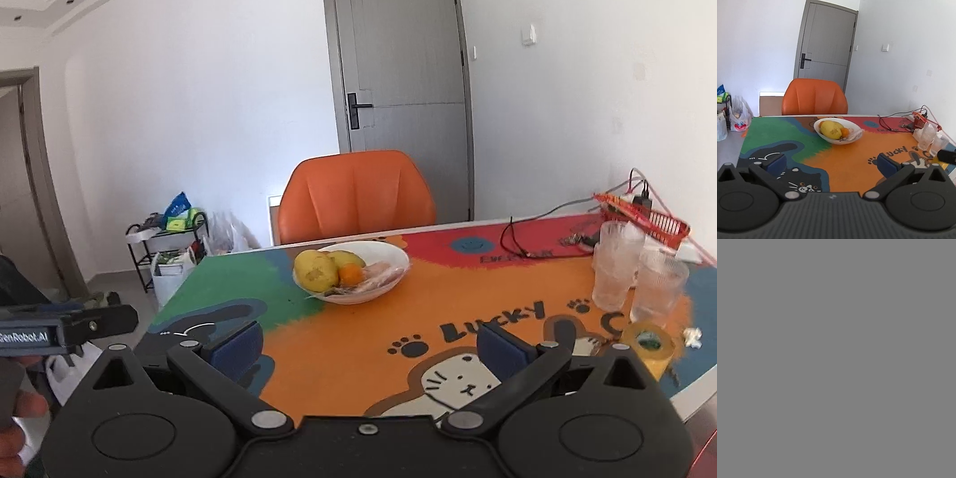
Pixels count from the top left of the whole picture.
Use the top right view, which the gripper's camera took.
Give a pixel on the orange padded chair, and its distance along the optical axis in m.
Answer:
(815, 96), 0.995 m

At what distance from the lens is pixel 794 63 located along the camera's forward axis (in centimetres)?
182.6

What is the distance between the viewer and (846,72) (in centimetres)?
220.8

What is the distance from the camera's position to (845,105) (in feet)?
3.29

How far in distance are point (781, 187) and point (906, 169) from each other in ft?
0.27

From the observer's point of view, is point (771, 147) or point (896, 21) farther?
point (896, 21)

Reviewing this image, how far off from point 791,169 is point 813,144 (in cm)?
15.2

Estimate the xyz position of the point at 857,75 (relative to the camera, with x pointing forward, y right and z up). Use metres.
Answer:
(1.937, 0.314, 0.649)

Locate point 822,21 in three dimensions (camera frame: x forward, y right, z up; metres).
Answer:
(1.686, -0.192, 1.496)

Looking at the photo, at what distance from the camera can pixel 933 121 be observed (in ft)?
2.88

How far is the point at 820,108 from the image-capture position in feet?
3.33

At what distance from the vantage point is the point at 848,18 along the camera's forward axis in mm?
1794

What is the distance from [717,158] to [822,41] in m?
2.13

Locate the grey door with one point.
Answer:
(826, 42)

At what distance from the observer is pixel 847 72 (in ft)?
7.23

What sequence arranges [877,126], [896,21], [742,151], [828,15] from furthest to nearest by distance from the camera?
[828,15], [896,21], [877,126], [742,151]

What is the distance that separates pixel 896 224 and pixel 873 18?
2092mm

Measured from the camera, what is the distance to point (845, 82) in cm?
227.8

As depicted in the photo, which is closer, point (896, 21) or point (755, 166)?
point (755, 166)
